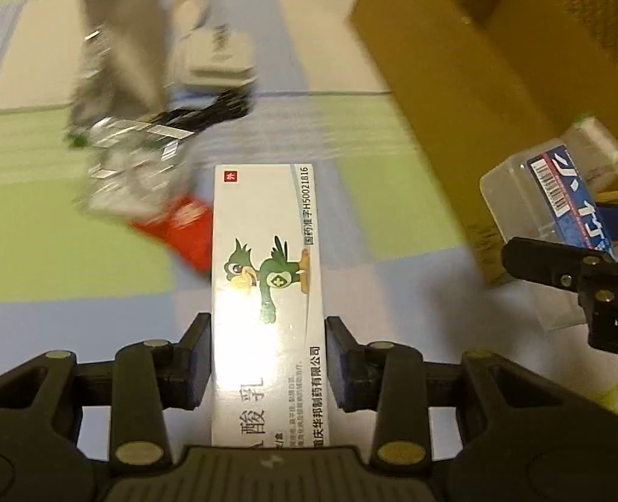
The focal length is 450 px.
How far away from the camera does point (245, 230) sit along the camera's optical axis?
0.155 m

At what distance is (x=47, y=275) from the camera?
25.4cm

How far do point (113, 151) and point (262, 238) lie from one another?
0.665 feet

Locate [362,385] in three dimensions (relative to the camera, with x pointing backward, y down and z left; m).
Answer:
(-0.107, 0.033, -0.013)

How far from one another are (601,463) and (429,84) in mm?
356

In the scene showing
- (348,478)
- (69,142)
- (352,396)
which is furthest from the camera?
(69,142)

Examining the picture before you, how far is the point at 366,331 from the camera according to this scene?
0.301 m

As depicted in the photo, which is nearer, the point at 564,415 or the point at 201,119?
the point at 564,415

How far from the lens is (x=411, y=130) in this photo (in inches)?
15.79

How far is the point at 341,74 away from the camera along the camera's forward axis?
1.377ft

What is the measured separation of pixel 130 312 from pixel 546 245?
23.2 cm

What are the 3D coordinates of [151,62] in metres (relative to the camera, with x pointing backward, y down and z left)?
(-0.319, -0.150, 0.124)

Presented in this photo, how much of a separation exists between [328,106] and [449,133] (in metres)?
0.113

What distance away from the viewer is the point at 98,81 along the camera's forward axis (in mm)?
290

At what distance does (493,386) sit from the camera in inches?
3.31

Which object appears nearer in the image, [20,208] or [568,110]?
[20,208]

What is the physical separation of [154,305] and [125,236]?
5.3cm

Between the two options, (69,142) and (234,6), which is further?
(234,6)

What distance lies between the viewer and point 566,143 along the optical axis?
0.317 metres

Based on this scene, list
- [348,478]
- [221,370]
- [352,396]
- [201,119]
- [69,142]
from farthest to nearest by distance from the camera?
1. [201,119]
2. [69,142]
3. [221,370]
4. [352,396]
5. [348,478]

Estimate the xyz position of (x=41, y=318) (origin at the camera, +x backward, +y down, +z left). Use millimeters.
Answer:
(-241, 45, 164)

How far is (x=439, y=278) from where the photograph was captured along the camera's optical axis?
33.8 cm

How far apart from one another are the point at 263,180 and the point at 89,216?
0.589 feet
